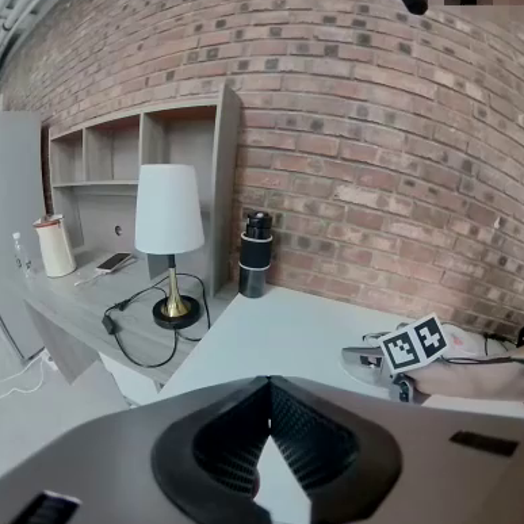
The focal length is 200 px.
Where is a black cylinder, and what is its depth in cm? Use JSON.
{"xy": [256, 252], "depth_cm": 55.6}
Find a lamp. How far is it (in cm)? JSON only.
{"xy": [168, 229], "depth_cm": 37.7}
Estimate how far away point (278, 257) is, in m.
0.680
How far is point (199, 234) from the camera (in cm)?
43.8
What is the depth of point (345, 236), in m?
0.591
